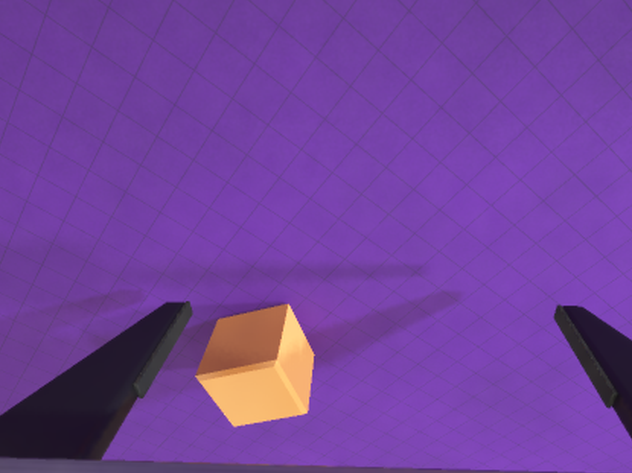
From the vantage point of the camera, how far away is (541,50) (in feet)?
0.282

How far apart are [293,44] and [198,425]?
15.4 cm

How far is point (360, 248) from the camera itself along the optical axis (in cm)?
11.9

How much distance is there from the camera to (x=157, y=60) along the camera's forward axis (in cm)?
9.6

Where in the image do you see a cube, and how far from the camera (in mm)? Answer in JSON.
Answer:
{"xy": [258, 367], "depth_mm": 114}

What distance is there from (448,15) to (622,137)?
0.055m

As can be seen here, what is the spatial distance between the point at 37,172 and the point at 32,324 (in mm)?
62

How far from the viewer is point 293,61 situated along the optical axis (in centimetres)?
9.3

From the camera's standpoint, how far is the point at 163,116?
10.3cm

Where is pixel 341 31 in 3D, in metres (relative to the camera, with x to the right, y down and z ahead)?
(0.006, -0.045, 0.088)

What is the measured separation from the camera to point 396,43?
8.9cm

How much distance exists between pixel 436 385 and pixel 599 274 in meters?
0.070

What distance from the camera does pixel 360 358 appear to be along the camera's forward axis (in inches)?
5.70

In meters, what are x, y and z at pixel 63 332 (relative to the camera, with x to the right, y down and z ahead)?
(-0.086, 0.033, 0.148)

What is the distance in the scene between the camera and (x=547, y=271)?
0.118 meters
